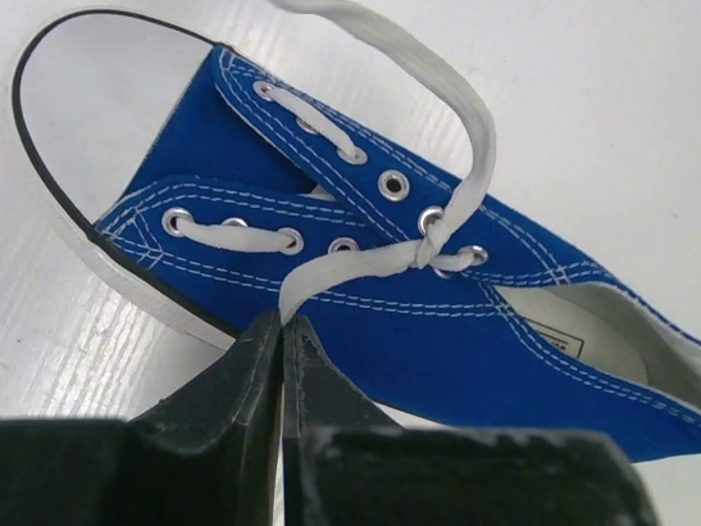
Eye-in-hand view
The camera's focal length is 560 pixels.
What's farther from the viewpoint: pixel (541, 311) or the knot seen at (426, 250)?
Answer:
pixel (541, 311)
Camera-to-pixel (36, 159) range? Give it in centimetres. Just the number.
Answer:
15.9
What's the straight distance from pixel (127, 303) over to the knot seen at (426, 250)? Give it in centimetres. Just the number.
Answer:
10.7
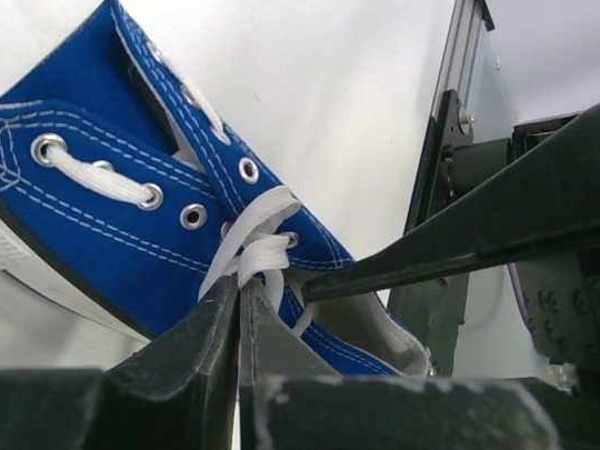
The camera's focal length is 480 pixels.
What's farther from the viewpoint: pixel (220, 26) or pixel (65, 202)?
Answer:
pixel (220, 26)
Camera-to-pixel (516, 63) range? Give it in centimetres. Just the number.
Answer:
69.7
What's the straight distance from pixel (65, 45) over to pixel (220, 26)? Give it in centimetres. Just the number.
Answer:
12.7
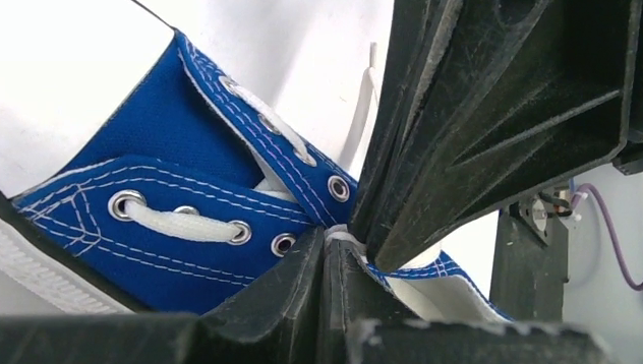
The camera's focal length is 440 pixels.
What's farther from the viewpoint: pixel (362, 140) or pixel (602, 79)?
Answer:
pixel (362, 140)
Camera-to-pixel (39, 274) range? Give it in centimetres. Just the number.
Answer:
12.1
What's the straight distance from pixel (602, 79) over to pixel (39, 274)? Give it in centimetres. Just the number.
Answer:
15.7
